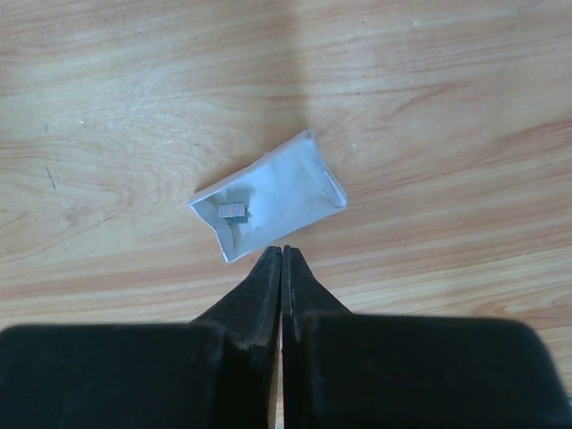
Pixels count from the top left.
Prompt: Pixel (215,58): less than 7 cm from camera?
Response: nope

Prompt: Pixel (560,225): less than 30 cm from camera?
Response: yep

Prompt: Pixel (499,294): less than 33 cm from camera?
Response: yep

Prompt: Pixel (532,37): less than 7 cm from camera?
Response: nope

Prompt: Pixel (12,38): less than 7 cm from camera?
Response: nope

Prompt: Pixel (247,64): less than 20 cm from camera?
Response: yep

